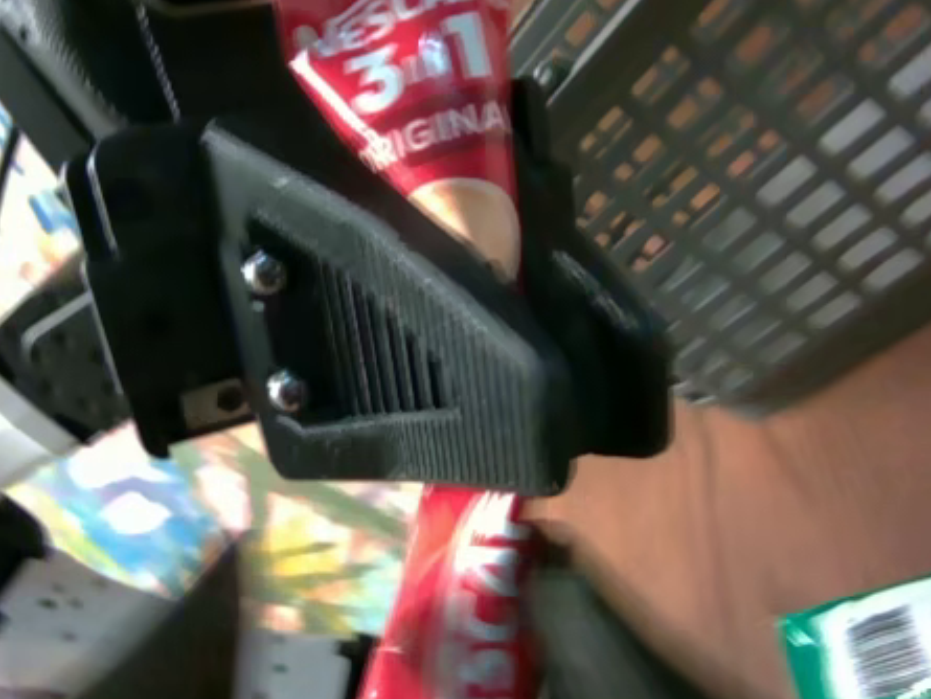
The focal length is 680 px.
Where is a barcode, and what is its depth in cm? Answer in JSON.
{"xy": [890, 658], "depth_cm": 30.1}
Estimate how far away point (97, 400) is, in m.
0.24
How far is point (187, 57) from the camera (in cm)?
17.5
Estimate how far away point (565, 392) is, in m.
0.07
